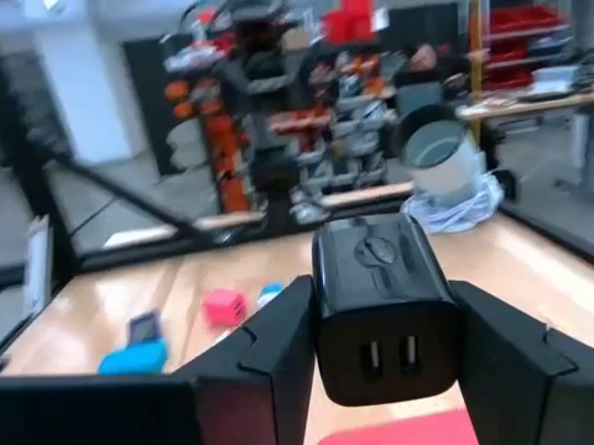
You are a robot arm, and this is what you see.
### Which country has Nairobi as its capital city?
Kenya, in East Africa.

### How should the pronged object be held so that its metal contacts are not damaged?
By its body, avoiding the prongs.

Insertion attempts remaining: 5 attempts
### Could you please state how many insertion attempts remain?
There are 5 attempts remaining.

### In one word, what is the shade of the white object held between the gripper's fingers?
Black

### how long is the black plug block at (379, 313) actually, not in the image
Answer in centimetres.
4.9

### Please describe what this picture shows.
A robotic gripper holds a glossy object with two metal prongs above a wooden table, with a blurred workshop in the background.

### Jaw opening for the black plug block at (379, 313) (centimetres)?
3.0

